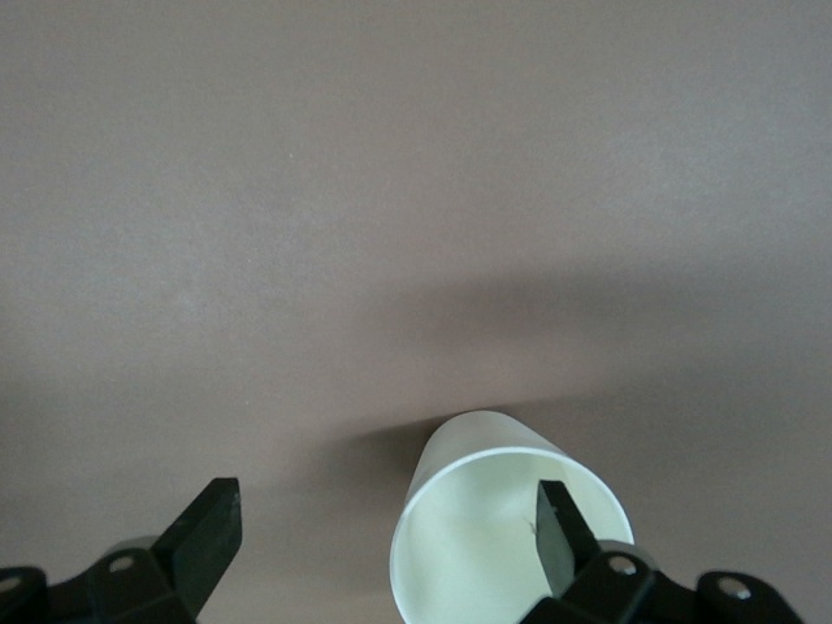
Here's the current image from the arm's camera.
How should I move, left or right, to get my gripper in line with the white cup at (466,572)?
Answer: Hmm, right.
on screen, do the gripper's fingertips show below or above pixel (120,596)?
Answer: In the shot, the gripper's fingertips are above pixel (120,596).
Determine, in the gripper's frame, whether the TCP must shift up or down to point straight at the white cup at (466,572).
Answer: Shift down.
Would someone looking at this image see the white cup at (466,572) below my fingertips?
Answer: Yes.
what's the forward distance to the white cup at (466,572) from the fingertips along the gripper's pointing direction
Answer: Still 35 millimeters.
